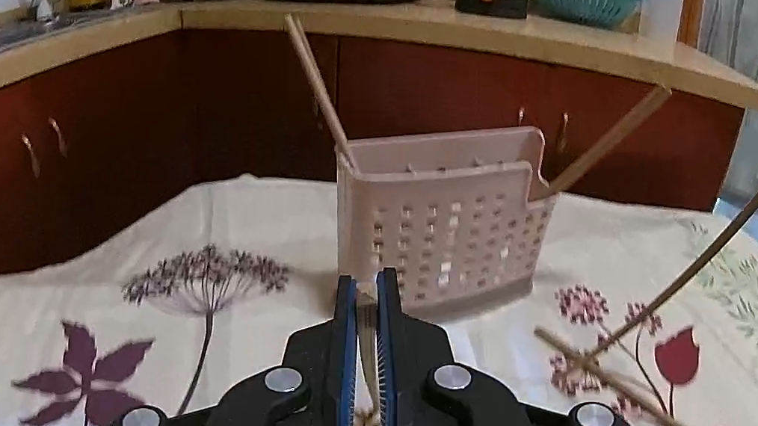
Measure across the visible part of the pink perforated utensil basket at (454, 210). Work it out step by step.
Physical span ≈ 14.3 cm
Edges: (439, 134), (452, 305)
Span in pixels = √((452 - 439)² + (305 - 134)²) = 171 px
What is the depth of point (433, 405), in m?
0.070
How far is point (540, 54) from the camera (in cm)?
66.1
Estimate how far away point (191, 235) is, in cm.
50.6
